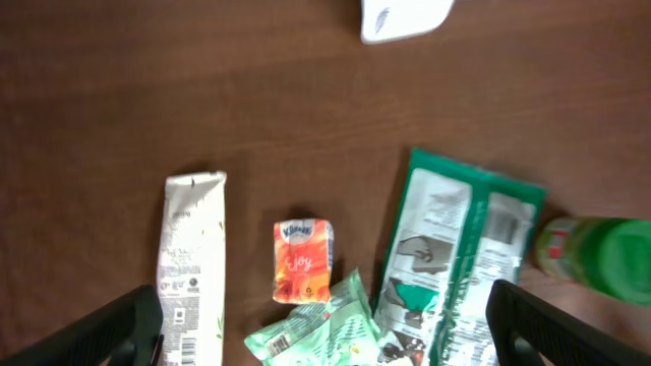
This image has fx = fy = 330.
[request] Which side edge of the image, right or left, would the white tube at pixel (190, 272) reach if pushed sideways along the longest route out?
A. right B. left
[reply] A
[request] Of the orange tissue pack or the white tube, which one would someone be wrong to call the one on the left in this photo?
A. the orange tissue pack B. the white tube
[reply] A
